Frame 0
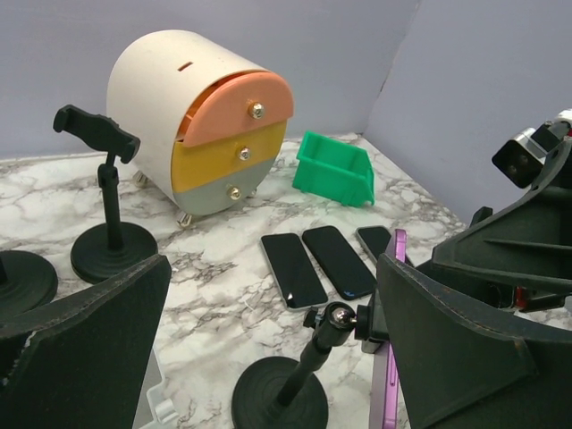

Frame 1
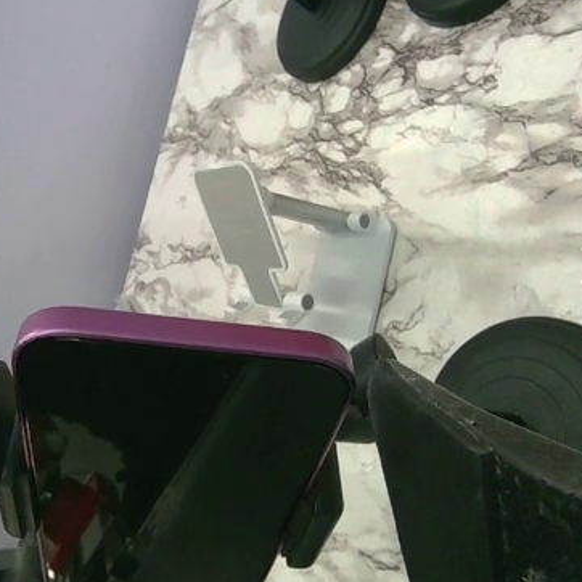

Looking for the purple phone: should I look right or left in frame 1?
left

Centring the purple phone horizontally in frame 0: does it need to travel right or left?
left

